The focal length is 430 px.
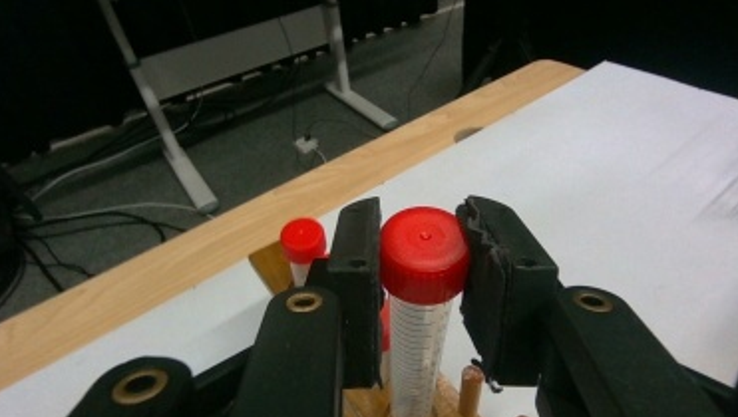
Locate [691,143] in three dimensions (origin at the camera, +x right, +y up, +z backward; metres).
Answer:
(0.336, 0.068, -0.439)

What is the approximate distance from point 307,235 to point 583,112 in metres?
0.435

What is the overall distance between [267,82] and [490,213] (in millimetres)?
2185

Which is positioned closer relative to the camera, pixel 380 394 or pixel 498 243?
pixel 498 243

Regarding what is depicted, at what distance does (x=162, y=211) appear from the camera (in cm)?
146.8

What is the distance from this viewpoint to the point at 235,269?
371 millimetres

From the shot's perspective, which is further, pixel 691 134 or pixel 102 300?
pixel 691 134

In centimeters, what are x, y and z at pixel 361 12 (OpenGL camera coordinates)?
(-4.0, 103.5, -231.0)

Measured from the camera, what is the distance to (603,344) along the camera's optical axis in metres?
0.059

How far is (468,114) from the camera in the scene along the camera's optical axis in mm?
567

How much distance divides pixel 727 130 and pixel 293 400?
573 millimetres

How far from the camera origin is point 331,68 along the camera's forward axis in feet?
7.183

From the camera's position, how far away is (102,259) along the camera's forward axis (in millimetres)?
1323

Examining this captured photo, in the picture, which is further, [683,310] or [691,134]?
[691,134]

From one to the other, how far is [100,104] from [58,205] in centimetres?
51.5

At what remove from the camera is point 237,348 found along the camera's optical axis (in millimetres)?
311

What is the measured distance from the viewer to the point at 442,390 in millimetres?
222

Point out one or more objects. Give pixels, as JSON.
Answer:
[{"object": "clear graduated test tube", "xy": [414, 362]}]
